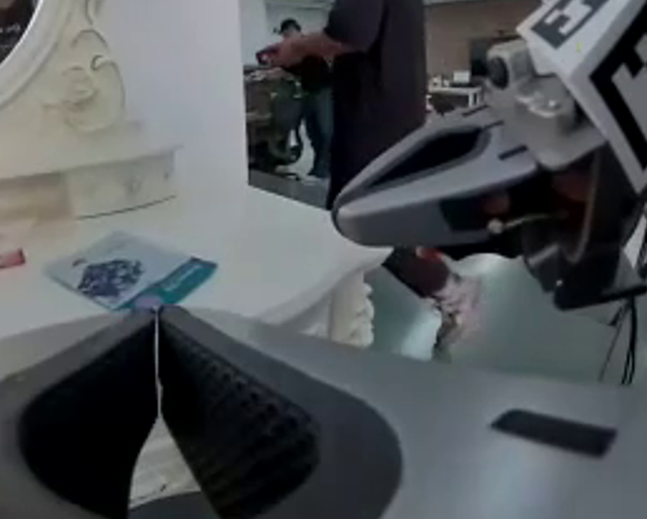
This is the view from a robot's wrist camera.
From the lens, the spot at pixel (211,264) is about 0.387 metres away.
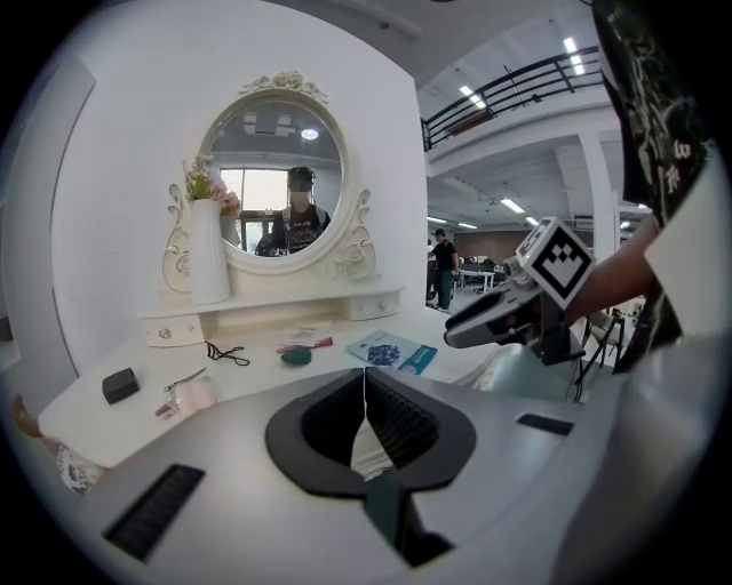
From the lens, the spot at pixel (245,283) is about 0.430 metres away.
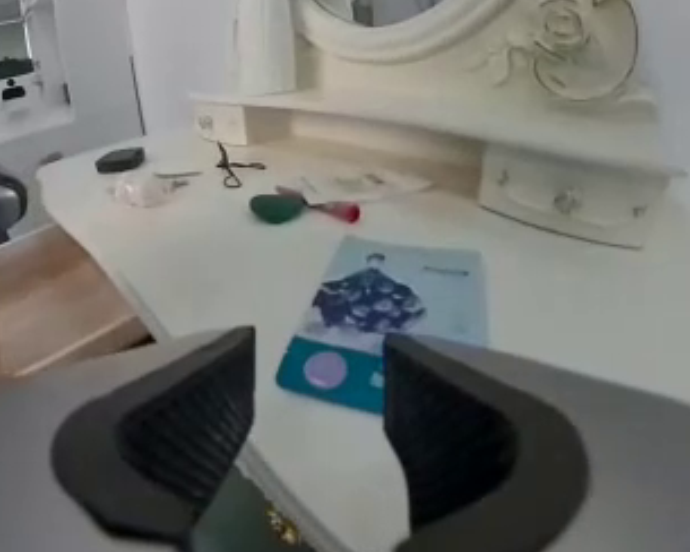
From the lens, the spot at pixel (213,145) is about 0.542 metres away.
